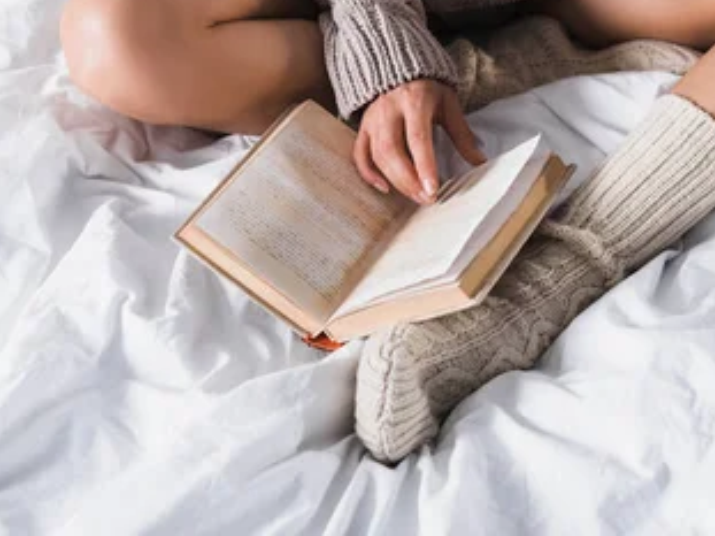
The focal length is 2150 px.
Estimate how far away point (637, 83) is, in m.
1.497
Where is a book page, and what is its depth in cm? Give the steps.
Position in the image: (302, 212)
Edges: (293, 300), (316, 109)
Apparent span = √((316 − 293)² + (300 − 109)²) = 192 px
Actual span ≈ 12.3 cm
Distance from the camera = focal length × actual span ÷ apparent span = 2150 × 12.3 ÷ 192 = 137.7 cm
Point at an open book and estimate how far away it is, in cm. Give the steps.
Position in the image: (362, 231)
Edges: (178, 235), (546, 212)
Apparent span = √((546 − 178)² + (235 − 212)²) = 369 px
Actual span ≈ 23.3 cm
Distance from the camera = focal length × actual span ÷ apparent span = 2150 × 23.3 ÷ 369 = 135.8 cm
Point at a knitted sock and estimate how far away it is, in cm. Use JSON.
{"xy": [548, 274], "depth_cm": 137.7}
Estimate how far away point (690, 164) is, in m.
1.394
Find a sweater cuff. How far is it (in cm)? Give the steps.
Position in the image: (378, 54)
Edges: (325, 51), (451, 60)
Apparent span = √((451 − 325)² + (60 − 51)²) = 126 px
Actual span ≈ 8.6 cm
Distance from the camera = focal length × actual span ÷ apparent span = 2150 × 8.6 ÷ 126 = 146.7 cm
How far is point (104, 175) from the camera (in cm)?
149.6
